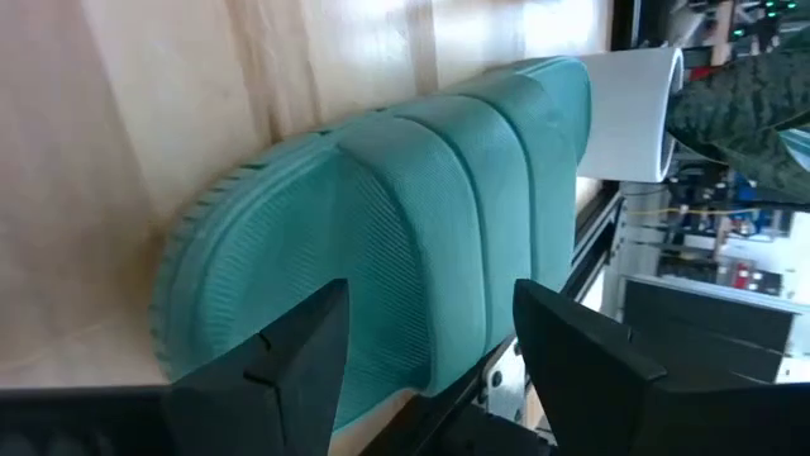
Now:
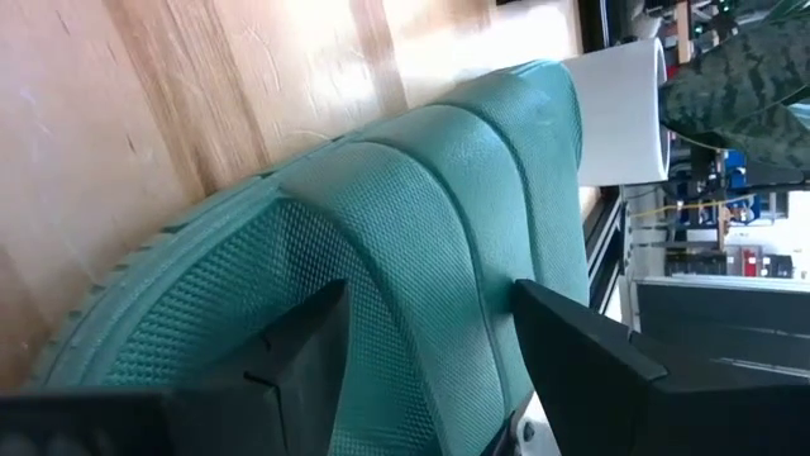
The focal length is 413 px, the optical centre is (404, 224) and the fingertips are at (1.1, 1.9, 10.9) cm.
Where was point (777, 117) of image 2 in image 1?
[769, 139]
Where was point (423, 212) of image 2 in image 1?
[448, 185]
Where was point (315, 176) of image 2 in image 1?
[366, 141]
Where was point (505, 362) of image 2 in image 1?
[493, 311]
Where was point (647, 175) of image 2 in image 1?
[645, 175]
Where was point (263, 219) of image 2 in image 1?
[324, 169]
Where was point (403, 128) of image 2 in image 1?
[434, 111]
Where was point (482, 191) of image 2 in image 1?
[495, 180]
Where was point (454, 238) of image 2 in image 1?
[468, 210]
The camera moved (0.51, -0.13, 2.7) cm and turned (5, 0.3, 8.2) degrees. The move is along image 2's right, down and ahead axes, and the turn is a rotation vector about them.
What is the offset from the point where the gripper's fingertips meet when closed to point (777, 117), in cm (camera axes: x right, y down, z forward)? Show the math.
Same point in image 1: (769, 139)
Lens distortion: small
Corrected for the turn = (769, 139) rotated by (-5, -0.3, -8.2) degrees = (745, 127)
Shift in x = 745 − 777 = -32 px
Pixels from centre = 745 − 404 = 341 px
Depth = (focal length × move right − pixels from centre × move ahead) / shift = (413 × 0.51 − 341 × 2.7) / (-32) = (210.63 − 920.7) / (-32) = -710.07 / (-32) = 22.2 cm
Right of the camera ≈ 20.4 cm
Down from the camera ≈ -5.8 cm
From the fingertips = (right, down, depth) − fingertips = (20.4, -5.8, 22.2) − (1.1, 1.9, 10.9) = (19.3, -7.7, 11.3) cm
Between the fingers? no
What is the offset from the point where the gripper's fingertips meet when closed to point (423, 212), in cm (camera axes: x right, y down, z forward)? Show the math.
Same point in image 1: (448, 185)
Lens distortion: small, but the parallax is too slight for a reliable depth
Estimated depth ≈ 9.7 cm
Right of the camera = (x − centre x) × depth / focal length = (423 − 404) × 9.7 / 413 = 0.4 cm
Down from the camera = (y − centre y) × depth / focal length = (212 − 224) × 9.7 / 413 = -0.3 cm
From the fingertips = (right, down, depth) − fingertips = (0.4, -0.3, 9.7) − (1.1, 1.9, 10.9) = (-0.7, -2.2, -1.2) cm
Between the fingers? no
